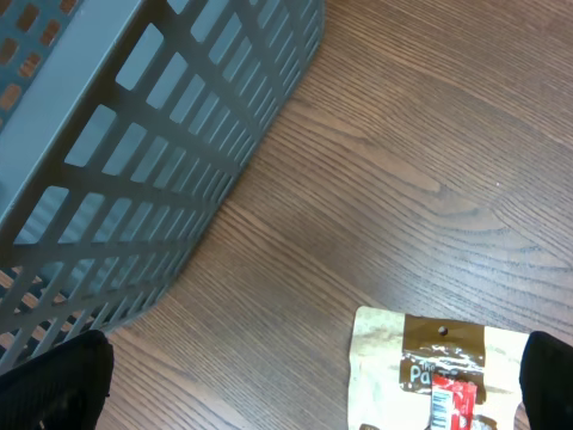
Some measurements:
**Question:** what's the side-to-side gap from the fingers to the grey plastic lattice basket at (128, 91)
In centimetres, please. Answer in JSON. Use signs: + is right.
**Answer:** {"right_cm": -7.2}

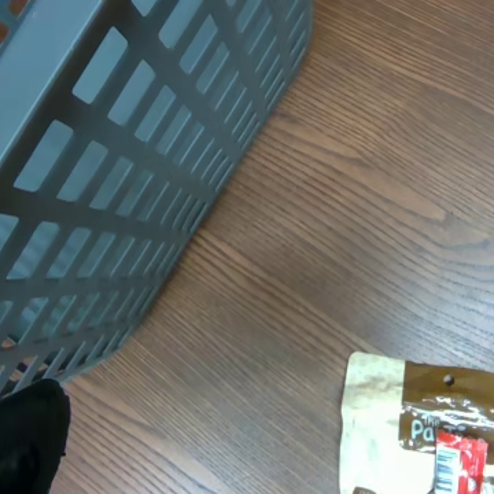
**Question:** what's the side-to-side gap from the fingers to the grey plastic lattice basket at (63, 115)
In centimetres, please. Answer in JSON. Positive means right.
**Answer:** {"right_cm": -7.5}

